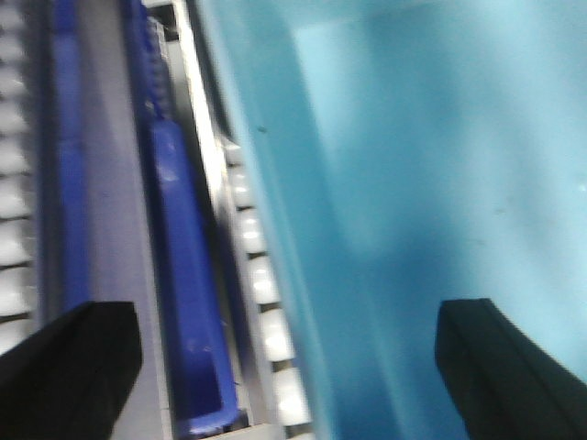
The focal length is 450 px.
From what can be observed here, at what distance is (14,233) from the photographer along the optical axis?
0.302 m

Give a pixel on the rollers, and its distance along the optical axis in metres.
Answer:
(261, 280), 0.266 metres

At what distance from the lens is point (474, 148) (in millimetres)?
235

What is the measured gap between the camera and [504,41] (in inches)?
9.60

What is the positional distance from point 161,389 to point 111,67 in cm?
21.9

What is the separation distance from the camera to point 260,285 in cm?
26.6

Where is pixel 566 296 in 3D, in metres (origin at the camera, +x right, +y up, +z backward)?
(0.135, -0.046, -0.218)

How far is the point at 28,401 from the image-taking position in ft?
0.258

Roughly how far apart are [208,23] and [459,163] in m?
0.143

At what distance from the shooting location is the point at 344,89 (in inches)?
9.61

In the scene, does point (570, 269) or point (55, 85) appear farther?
point (55, 85)

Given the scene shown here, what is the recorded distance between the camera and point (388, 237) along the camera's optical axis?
0.757 ft

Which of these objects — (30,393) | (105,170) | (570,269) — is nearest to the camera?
(30,393)

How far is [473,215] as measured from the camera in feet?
0.752

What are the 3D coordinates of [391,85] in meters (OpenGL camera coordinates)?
(0.058, 0.061, -0.243)

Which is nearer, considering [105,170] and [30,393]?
[30,393]

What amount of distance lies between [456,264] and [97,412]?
0.181 meters

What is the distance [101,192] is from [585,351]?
0.277m
